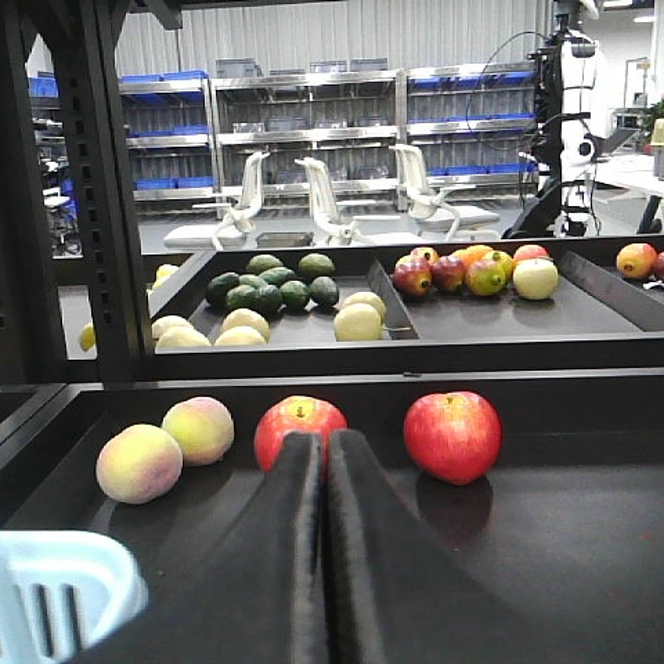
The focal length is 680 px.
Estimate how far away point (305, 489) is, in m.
0.094
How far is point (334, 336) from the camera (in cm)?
117.3
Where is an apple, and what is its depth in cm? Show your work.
Pixel: (453, 428)
Opposite edges: (404, 438), (501, 438)
Apparent span = 501 − 404 = 97 px
Physical span ≈ 9.7 cm
Depth = focal length × physical span ÷ apparent span = 680 × 9.7 ÷ 97 = 68.0 cm
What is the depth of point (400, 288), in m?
1.364
